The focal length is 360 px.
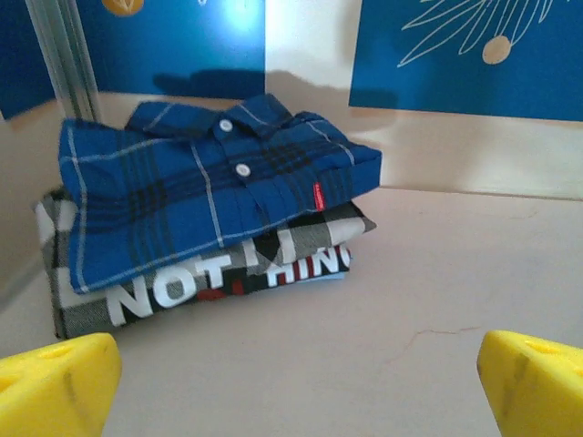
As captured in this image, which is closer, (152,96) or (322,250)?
(322,250)

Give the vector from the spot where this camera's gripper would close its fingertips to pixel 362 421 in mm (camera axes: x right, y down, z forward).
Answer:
(52, 120, 176)

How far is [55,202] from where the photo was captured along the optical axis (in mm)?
332

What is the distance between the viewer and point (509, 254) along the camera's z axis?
0.451m

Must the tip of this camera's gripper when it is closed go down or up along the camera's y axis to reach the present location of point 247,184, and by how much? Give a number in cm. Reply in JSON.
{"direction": "up", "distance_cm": 6.3}

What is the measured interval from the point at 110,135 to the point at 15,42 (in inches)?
7.81

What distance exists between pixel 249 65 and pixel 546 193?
20.32 inches

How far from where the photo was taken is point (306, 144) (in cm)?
34.3

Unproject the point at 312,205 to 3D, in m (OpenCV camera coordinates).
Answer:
(0.019, -0.011, 0.320)

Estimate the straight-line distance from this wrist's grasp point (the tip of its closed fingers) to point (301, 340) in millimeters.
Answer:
250

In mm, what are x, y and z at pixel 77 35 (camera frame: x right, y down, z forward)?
(-291, -247, 481)

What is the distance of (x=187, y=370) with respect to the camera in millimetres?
301

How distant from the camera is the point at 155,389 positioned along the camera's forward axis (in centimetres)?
28.6

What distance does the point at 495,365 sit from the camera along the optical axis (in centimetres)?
8.7

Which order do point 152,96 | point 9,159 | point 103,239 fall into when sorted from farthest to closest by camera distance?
point 152,96
point 9,159
point 103,239

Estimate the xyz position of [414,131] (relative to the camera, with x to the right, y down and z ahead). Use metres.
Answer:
(0.187, -0.131, 0.543)

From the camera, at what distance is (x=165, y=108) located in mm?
369

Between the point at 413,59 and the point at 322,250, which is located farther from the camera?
the point at 413,59

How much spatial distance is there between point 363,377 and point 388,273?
0.466 feet

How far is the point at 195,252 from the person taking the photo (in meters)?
0.294

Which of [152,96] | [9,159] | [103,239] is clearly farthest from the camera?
[152,96]

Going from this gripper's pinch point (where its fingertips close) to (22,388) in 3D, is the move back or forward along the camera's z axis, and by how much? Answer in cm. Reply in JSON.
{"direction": "back", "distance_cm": 2.8}

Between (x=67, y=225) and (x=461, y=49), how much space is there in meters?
0.515

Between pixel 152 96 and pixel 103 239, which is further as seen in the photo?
pixel 152 96

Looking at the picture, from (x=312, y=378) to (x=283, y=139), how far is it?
21.9cm

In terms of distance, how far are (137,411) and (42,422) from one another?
240mm

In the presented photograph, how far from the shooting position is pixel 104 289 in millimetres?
288
